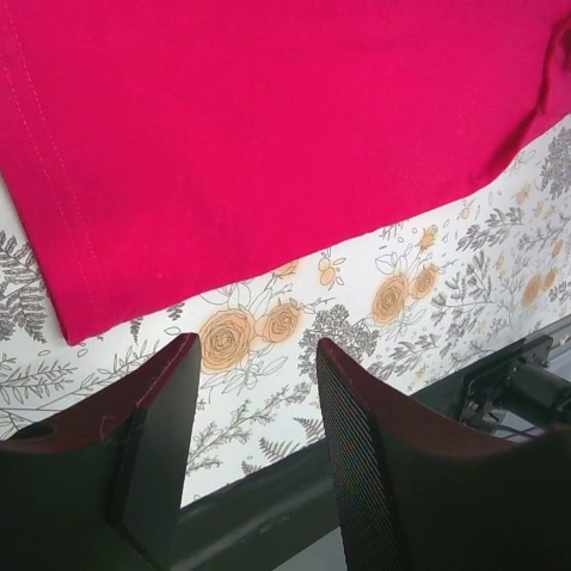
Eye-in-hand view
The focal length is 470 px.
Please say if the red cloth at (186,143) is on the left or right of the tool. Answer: Left.
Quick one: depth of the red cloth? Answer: 20.7 centimeters.
